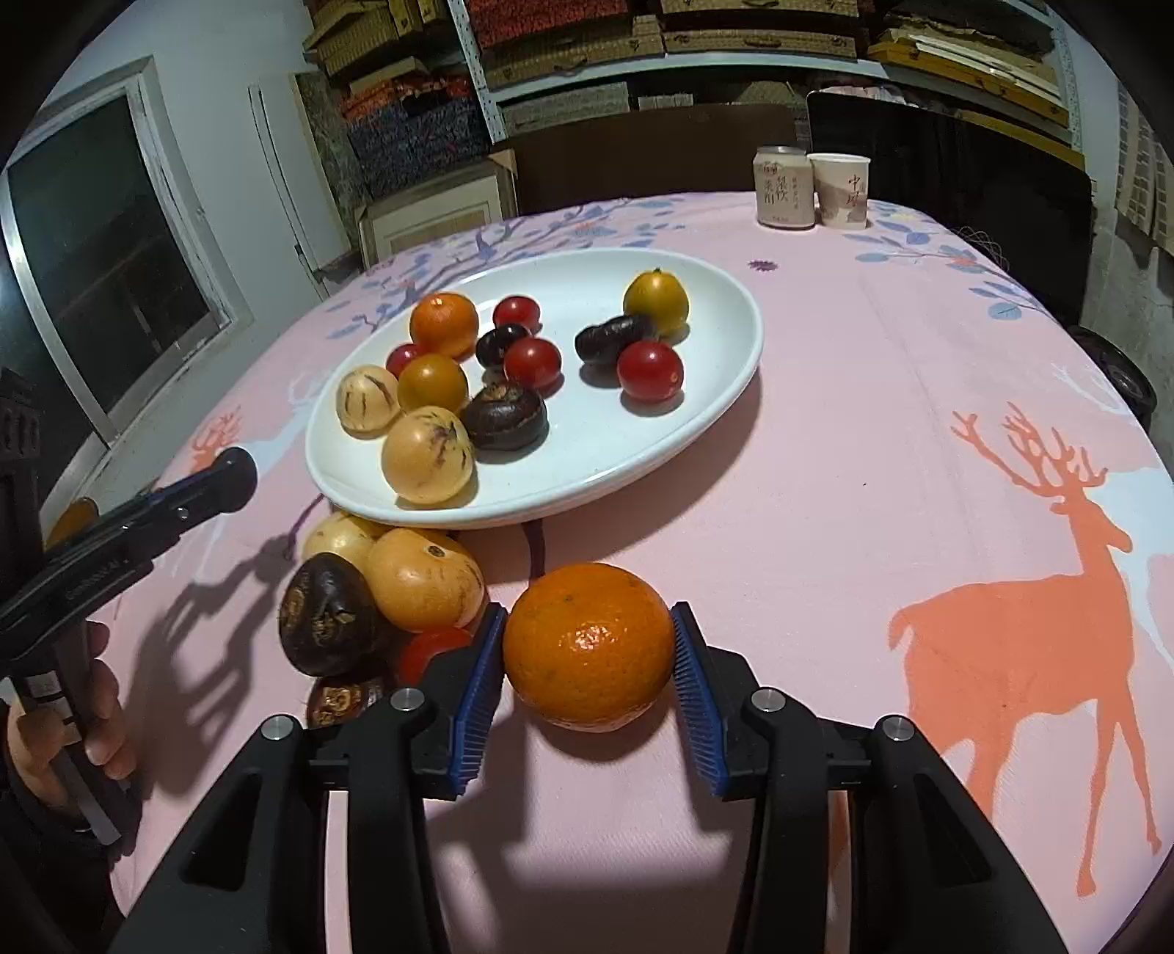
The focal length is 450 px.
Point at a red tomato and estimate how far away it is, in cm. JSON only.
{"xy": [650, 369], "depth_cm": 19.2}
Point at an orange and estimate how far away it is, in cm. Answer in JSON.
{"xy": [588, 634], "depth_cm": 10.1}
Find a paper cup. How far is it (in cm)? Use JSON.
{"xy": [841, 173], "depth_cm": 32.0}
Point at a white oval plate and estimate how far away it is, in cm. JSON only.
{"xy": [601, 445], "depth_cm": 19.8}
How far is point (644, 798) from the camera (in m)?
0.109
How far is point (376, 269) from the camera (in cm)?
60.1
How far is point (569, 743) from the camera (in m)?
0.124
